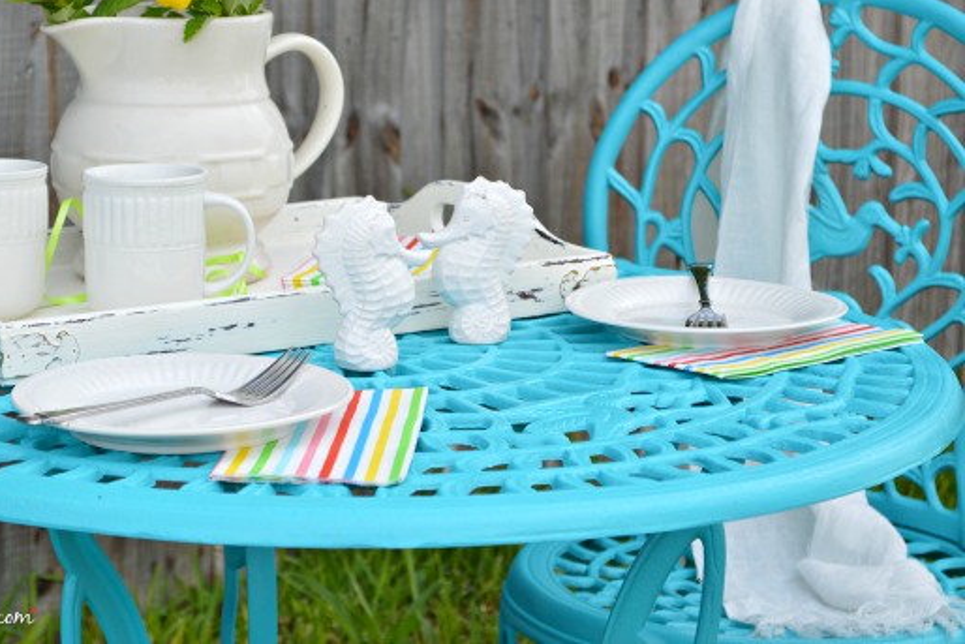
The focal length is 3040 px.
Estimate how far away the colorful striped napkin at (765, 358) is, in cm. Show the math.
Endpoints: (645, 364), (921, 335)
True size ≈ 19.3 cm
Size in pixels = sqrt((921 - 645)^2 + (364 - 335)^2) = 278 px
Depth = focal length * true size / size in pixels = 3040 * 19.3 / 278 = 211.1 cm
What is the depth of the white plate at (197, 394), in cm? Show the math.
Endpoints: (10, 402), (348, 402)
True size ≈ 21.6 cm
Size in pixels = 348 - 10 = 338 px
Depth = focal length * true size / size in pixels = 3040 * 21.6 / 338 = 194.3 cm
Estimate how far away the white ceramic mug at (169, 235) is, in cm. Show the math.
Endpoints: (82, 235), (255, 235)
True size ≈ 12.1 cm
Size in pixels = 255 - 82 = 173 px
Depth = focal length * true size / size in pixels = 3040 * 12.1 / 173 = 212.6 cm
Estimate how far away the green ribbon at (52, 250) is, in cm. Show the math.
Endpoints: (66, 199), (65, 305)
True size ≈ 7.8 cm
Size in pixels = sqrt((66 - 65)^2 + (305 - 199)^2) = 106 px
Depth = focal length * true size / size in pixels = 3040 * 7.8 / 106 = 223.7 cm
